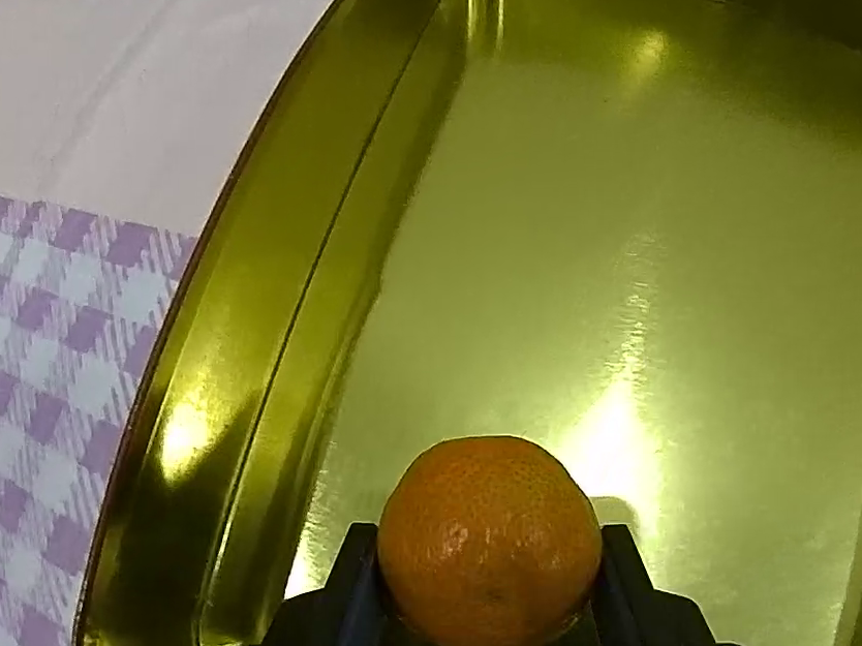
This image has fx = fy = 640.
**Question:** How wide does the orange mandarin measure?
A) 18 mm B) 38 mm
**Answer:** B

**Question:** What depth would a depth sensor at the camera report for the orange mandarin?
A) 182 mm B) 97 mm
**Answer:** B

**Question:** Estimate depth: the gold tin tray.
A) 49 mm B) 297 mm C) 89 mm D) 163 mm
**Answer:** D

